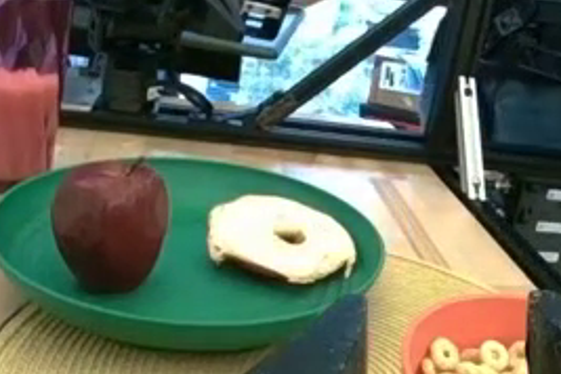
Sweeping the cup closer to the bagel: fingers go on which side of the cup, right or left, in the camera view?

Left

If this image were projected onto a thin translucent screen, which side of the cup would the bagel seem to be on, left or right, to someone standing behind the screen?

Left

